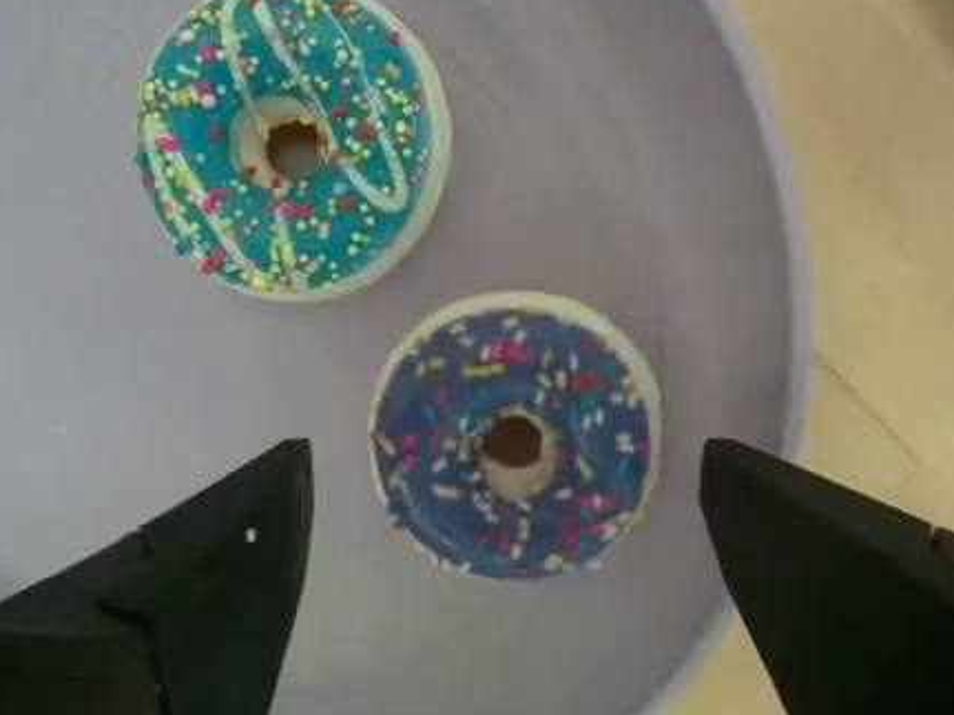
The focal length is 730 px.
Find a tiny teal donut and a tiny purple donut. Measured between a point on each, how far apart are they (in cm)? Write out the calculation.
Tiny teal donut: at (293, 138), depth ≈ 10.9 cm
Tiny purple donut: at (514, 439), depth ≈ 10.8 cm
Gap across the image ≈ 5.6 cm
Depth gap = 10.9 - 10.8 = 0.1 cm
Total distance = √(gap across the image² + depth gap²) = √(5.6² + 0.1²) = 5.6 cm
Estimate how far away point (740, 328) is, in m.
0.12
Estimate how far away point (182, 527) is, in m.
0.08
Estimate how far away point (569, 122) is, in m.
0.11
